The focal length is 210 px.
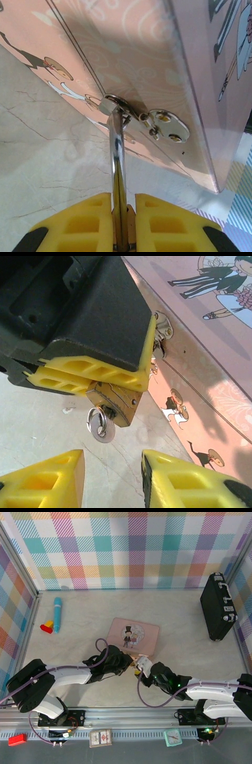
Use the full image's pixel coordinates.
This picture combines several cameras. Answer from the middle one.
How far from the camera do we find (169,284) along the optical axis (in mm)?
153

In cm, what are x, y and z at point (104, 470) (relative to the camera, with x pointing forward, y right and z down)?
(15.8, -1.7, 6.9)

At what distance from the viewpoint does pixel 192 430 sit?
0.160 meters

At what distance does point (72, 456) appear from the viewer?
0.080m

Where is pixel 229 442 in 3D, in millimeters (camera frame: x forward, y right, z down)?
(130, 62, 37)

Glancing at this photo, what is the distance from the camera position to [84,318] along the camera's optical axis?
0.232 ft

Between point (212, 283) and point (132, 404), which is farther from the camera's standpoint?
point (212, 283)

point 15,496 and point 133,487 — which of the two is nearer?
point 15,496

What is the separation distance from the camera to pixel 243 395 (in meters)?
0.111

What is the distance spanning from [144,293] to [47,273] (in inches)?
3.63

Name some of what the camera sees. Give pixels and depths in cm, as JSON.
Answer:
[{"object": "key", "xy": [102, 428], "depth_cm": 11.1}, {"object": "brass padlock", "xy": [115, 403], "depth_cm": 10.5}]

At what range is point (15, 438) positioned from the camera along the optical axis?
0.160m

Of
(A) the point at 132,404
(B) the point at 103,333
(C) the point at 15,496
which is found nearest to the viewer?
(C) the point at 15,496

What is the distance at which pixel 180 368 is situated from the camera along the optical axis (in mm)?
146

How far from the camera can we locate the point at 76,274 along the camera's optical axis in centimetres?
7.8

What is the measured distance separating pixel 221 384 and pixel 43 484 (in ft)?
0.331

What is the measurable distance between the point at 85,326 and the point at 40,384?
0.157 feet
